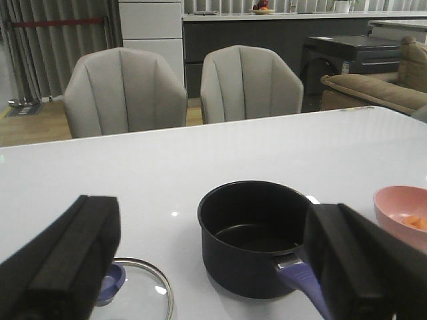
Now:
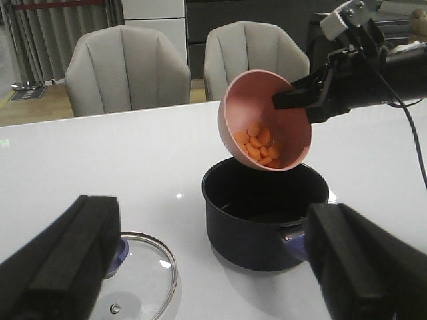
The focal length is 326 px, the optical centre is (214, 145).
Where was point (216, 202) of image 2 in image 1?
[211, 229]
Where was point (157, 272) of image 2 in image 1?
[153, 298]
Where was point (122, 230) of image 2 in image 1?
[119, 255]
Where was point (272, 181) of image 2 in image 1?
[266, 208]
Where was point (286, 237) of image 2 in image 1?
[280, 266]
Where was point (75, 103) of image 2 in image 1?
[72, 123]
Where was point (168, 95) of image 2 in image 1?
[165, 116]
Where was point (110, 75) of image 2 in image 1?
[108, 96]
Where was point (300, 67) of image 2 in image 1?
[294, 91]
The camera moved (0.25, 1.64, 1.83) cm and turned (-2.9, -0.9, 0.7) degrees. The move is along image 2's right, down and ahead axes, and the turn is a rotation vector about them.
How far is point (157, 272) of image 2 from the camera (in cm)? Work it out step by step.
Same point in image 1: (153, 298)
Lens distortion: small
With the camera's turn undone = (153, 298) rotated by (2.9, 0.9, -0.7) degrees = (161, 279)
Shift in y = 279 - 272 = 7 px, too small to triangulate
Depth ~ 43.2 cm
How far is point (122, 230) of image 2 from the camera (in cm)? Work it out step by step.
Same point in image 1: (119, 255)
Lens distortion: small
With the camera's turn undone = (119, 255) rotated by (2.9, 0.9, -0.7) degrees = (127, 238)
Shift in y = 238 - 230 = 8 px, too small to triangulate
Depth ~ 50.3 cm
